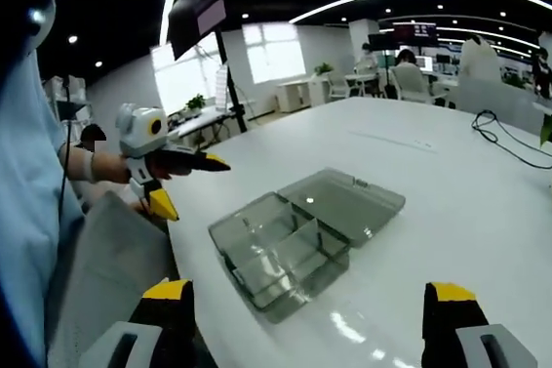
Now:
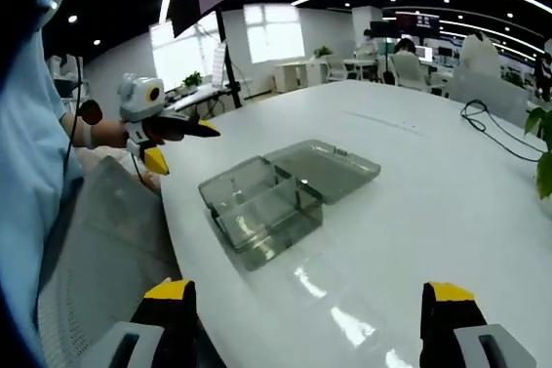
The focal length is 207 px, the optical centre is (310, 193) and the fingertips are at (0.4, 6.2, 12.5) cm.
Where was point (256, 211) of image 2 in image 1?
[275, 258]
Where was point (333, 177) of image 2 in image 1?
[356, 213]
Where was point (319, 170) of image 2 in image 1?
[340, 205]
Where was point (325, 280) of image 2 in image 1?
[357, 329]
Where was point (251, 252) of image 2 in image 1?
[272, 302]
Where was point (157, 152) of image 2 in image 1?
[163, 195]
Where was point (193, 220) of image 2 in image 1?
[205, 263]
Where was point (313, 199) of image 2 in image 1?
[339, 244]
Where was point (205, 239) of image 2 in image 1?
[220, 286]
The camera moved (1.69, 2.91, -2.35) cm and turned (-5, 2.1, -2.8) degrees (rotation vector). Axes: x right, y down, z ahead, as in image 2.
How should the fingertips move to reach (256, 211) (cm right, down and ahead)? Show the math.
In image 1: (275, 258)
Lens distortion: too large to triangulate
Depth by eye ≈ 24.6 cm
Right of the camera ≈ -6.6 cm
Down from the camera ≈ 2.2 cm
From the fingertips = (right, down, depth) - fingertips = (-6.6, 2.2, 24.6) - (0.4, 6.2, 12.5) = (-7.0, -4.0, 12.1) cm
Would closing now pinch that exact spot? no
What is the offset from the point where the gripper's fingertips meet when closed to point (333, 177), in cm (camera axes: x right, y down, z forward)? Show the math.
In image 1: (356, 213)
Lens distortion: small
Corrected for the turn = (356, 213) rotated by (5, -2.1, 2.8) degrees = (347, 197)
Parallax in y = 197 - 177 = 20 px
Pixels from centre = 197 - 193 = 4 px
Depth = (focal length * move down - pixels from centre * move ahead) / parallax = (207 * 2.91 - 4 * (-2.35)) / 20 = (602.37 - (-9.4)) / 20 = 611.77 / 20 = 30.6 cm
Right of the camera = (x - centre x) * depth / focal length = (333 - 310) * 30.6 / 207 = 3.4 cm
Down from the camera = (y - centre y) * depth / focal length = (177 - 193) * 30.6 / 207 = -2.4 cm
From the fingertips = (right, down, depth) - fingertips = (3.4, -2.4, 30.6) - (0.4, 6.2, 12.5) = (3.0, -8.6, 18.1) cm
Would closing now pinch that exact spot? no
